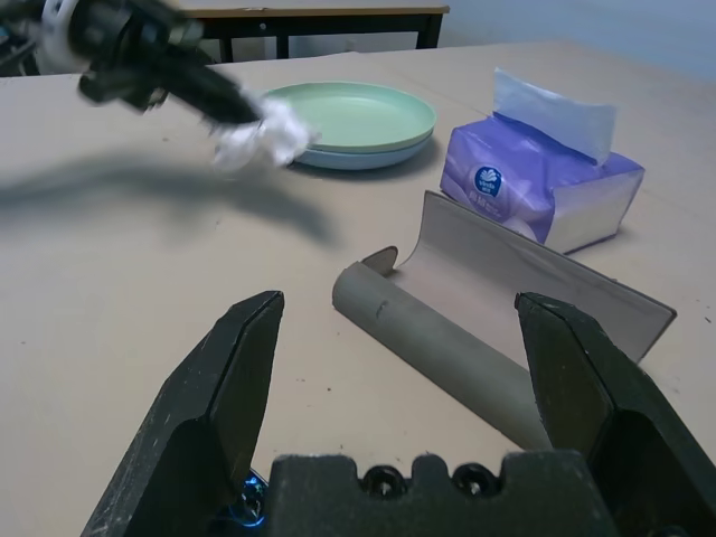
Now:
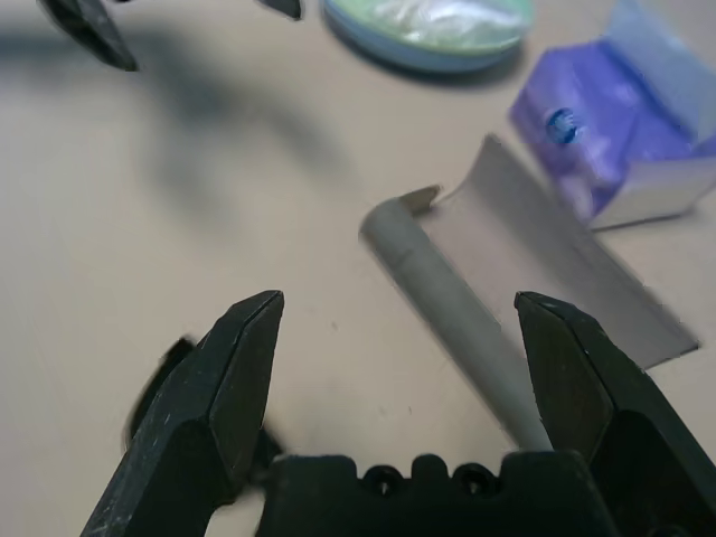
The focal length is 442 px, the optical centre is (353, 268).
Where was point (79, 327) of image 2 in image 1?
[50, 446]
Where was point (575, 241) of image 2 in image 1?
[532, 258]
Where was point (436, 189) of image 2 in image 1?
[395, 249]
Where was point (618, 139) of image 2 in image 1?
[536, 177]
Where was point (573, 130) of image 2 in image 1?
[499, 178]
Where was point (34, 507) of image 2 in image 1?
out of view
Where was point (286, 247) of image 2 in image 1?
hidden
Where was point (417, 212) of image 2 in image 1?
[383, 274]
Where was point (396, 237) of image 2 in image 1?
[369, 293]
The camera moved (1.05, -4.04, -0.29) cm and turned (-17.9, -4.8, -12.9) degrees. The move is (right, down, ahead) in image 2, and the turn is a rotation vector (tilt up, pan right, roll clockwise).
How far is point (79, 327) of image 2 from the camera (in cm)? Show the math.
Match in image 1: (50, 446)
Lens distortion: small
Corrected for the turn = (50, 446) rotated by (17.9, 4.8, 12.9) degrees = (100, 236)
Parallax in y = 236 − 327 = -91 px
Pixels from centre = 236 − 268 = -32 px
Depth = (focal length × move down − pixels from centre × move ahead) ÷ parallax = (442 × (-4.04) − (-32) × (-0.29)) ÷ (-91) = (-1785.68 − 9.28) ÷ (-91) = -1794.96 ÷ (-91) = 19.7 cm
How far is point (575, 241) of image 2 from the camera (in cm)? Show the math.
Match in image 1: (532, 258)
Lens distortion: small
Corrected for the turn = (532, 258) rotated by (17.9, 4.8, 12.9) degrees = (600, 162)
Parallax in y = 162 − 241 = -79 px
Pixels from centre = 162 − 268 = -106 px
Depth = (focal length × move down − pixels from centre × move ahead) ÷ parallax = (442 × (-4.04) − (-106) × (-0.29)) ÷ (-79) = (-1785.68 − 30.74) ÷ (-79) = -1816.42 ÷ (-79) = 23.0 cm
